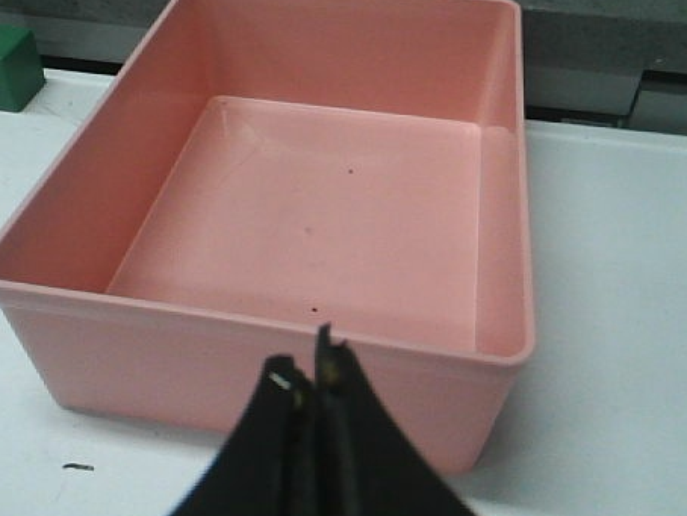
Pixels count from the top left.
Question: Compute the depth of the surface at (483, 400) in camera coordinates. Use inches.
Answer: Roughly 12.6 in.

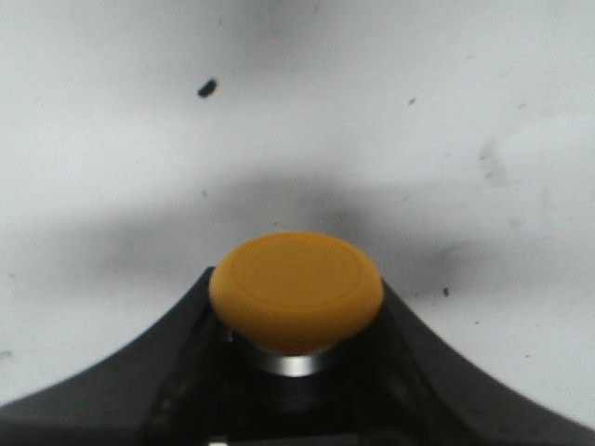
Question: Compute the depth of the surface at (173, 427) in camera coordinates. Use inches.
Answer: Roughly 2.5 in.

